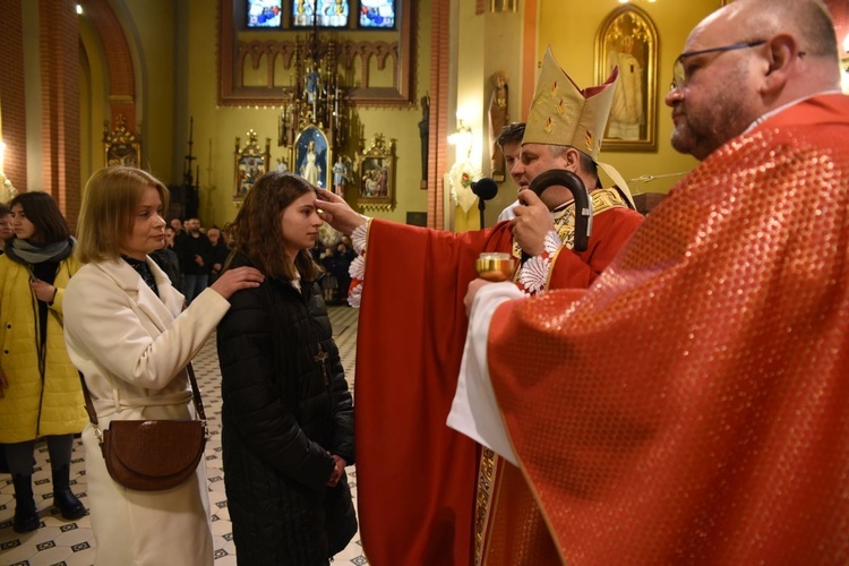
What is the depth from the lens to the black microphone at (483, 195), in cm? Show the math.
Opposite edges: (473, 181), (484, 227)
Physical span across the view ≈ 16.5 cm
Span in the image = √((484 − 473)² + (227 − 181)²) = 47 px
Focal length ≈ 640 px
Depth = focal length × physical span ÷ span in the image = 640 × 16.5 ÷ 47 = 224.7 cm
